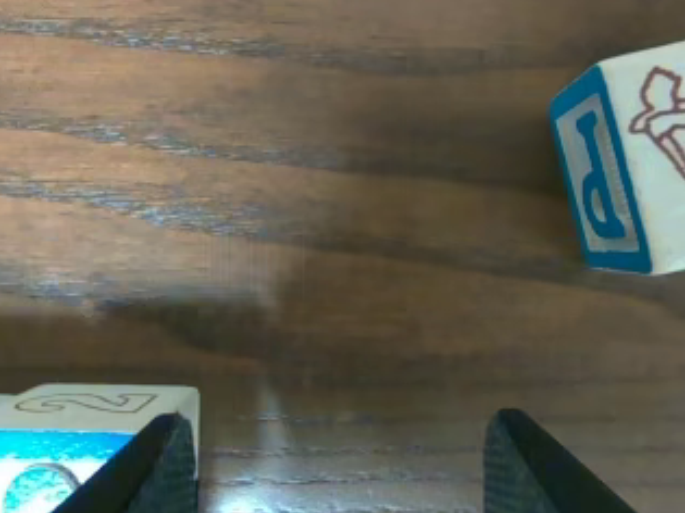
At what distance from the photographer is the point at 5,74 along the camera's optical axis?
12.5cm

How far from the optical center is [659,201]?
0.092 m

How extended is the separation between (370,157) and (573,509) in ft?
0.232

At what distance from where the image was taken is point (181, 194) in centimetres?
12.4

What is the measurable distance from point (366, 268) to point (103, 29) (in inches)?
2.52

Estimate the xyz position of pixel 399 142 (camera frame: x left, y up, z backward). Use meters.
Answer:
(-0.010, 0.020, -0.123)

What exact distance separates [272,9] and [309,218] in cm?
3.8

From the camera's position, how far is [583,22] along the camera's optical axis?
0.399 feet

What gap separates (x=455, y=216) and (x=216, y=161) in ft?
0.141

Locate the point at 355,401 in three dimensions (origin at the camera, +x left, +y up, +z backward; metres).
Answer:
(-0.002, -0.025, -0.124)

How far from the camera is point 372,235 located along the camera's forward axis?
0.405ft

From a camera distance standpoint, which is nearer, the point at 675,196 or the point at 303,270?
the point at 675,196

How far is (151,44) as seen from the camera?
124mm

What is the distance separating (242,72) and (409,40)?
30 mm

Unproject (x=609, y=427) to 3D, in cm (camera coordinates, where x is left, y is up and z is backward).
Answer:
(-4.5, -2.9, -12.3)

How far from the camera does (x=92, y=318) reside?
0.125 meters

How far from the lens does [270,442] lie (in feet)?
0.408

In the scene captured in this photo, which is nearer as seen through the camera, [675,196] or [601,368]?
[675,196]

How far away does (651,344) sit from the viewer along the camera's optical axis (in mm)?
122
